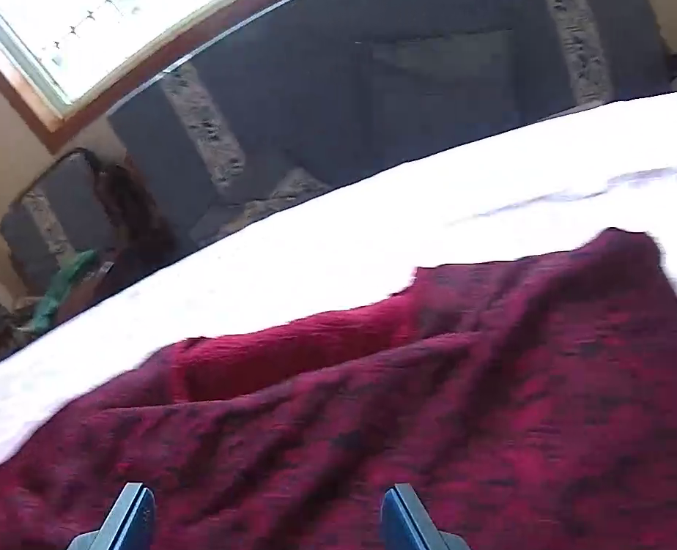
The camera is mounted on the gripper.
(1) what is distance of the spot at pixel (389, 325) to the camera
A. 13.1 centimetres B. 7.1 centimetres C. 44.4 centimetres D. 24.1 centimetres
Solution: D
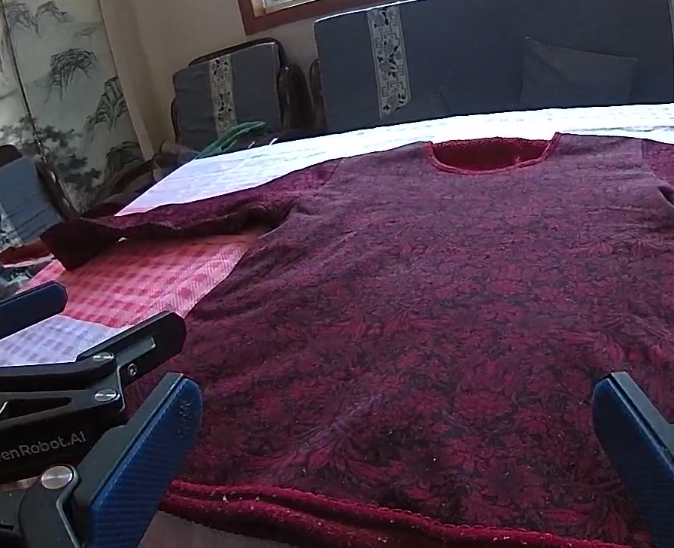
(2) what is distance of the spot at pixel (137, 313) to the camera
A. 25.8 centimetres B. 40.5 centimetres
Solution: B
